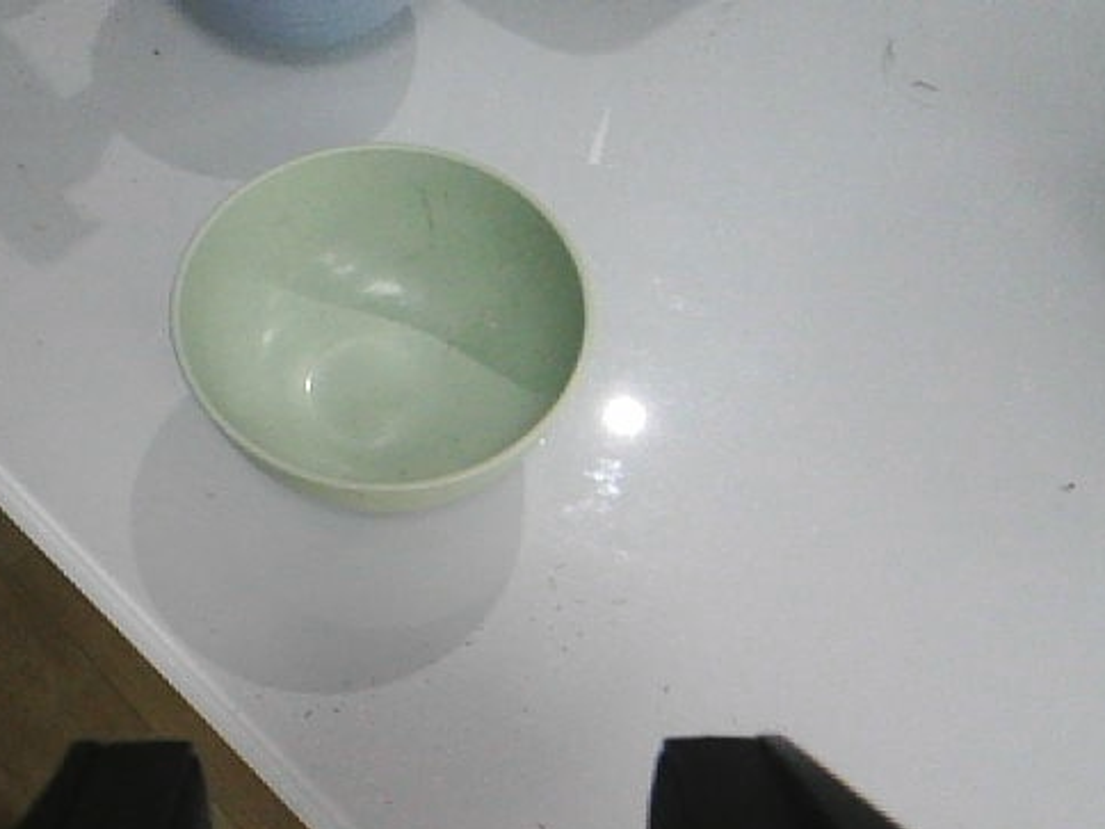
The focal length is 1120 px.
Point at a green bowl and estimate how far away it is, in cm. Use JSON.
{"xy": [377, 302], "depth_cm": 41.1}
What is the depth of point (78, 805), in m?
0.10
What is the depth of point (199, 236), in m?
0.35
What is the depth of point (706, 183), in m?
0.46
